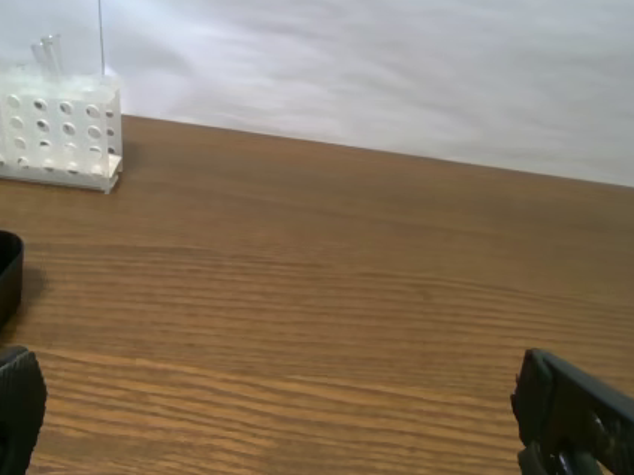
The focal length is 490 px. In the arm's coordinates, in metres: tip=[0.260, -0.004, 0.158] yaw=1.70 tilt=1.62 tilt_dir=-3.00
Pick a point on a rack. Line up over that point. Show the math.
Rack: pixel (9, 124)
Going straight down, the gripper lands: below the picture
Gap right in the picture ≈ -0.247 m
Gap up in the picture ≈ 0.326 m
Picture right, in the arm's axes = (cos(yaw), sin(yaw)) = (cos(1.70), sin(1.70)) = (-0.129, 0.992)
Picture up, in the arm's axes = (-sin(yaw), cos(yaw)) = (-0.992, -0.129)
Move = gap right · picture right + gap up · picture up = -0.247 · (-0.129, 0.992) + 0.326 · (-0.992, -0.129) = (-0.292, -0.287) m
New position = tip + move = (0.260, -0.004) + (-0.292, -0.287) = (-0.032, -0.291) m
Distance to move = √((-0.292)² + (-0.287)²) = 0.409 m
Already lined up (within 0.02 m)? 0.409 ≥ 0.02, so no
